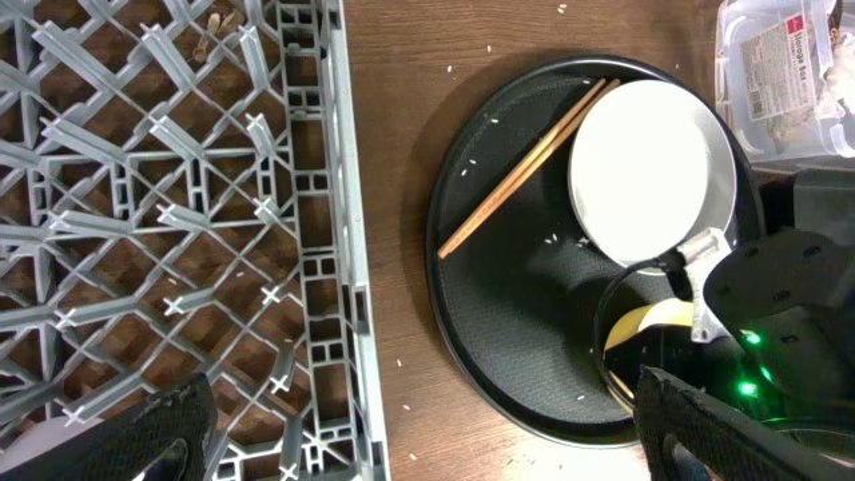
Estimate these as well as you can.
(1) What's the along-axis gap between the gripper tips and the pale grey plate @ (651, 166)?
Solution: 0.355 m
(2) Say how far the tool tip is from the wooden chopsticks.
Solution: 0.330 m
(3) do i go right to grab the pale grey plate?
Solution: Yes
